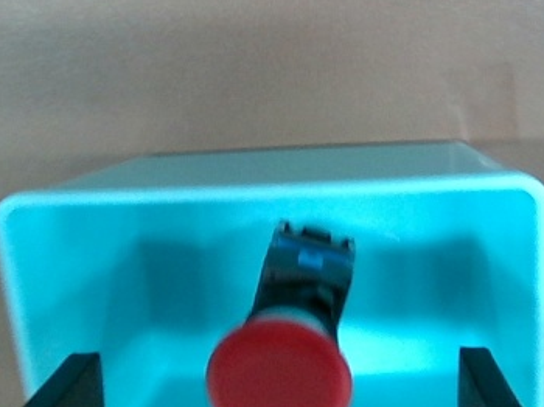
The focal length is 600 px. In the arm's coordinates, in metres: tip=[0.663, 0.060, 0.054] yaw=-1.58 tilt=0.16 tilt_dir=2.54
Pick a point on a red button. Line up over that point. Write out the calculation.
Red button: pixel (277, 372)
Where the gripper would land: (284, 364)
Offset right in the picture ≈ 0.000 m
Offset up in the picture ≈ 0.004 m
Picture right, in the arm's axes = (cos(yaw), sin(yaw)) = (cos(-1.58), sin(-1.58)) = (-0.009, -1.000)
Picture up, in the arm's axes = (-sin(yaw), cos(yaw)) = (1.000, -0.009)
Move = offset right · picture right + offset up · picture up = 0.000 · (-0.009, -1.000) + 0.004 · (1.000, -0.009) = (0.004, 0.000) m
New position = tip + move = (0.663, 0.060) + (0.004, 0.000) = (0.667, 0.060) m
Length of the move = √(0.004² + 0.000²) = 0.004 m
Lined up before the move (within 0.02 m)? 0.004 < 0.02, so yes
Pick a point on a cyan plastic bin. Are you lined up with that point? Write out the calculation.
Cyan plastic bin: pixel (132, 263)
Where the gripper would land: (284, 364)
Offset right in the picture ≈ -0.067 m
Offset up in the picture ≈ 0.001 m
Picture right, in the arm's axes = (cos(yaw), sin(yaw)) = (cos(-1.58), sin(-1.58)) = (-0.009, -1.000)
Picture up, in the arm's axes = (-sin(yaw), cos(yaw)) = (1.000, -0.009)
Move = offset right · picture right + offset up · picture up = -0.067 · (-0.009, -1.000) + 0.001 · (1.000, -0.009) = (0.002, 0.067) m
New position = tip + move = (0.663, 0.060) + (0.002, 0.067) = (0.665, 0.127) m
Length of the move = √(0.002² + 0.067²) = 0.067 m
Lined up (within 0.02 m)? 0.067 ≥ 0.02, so no
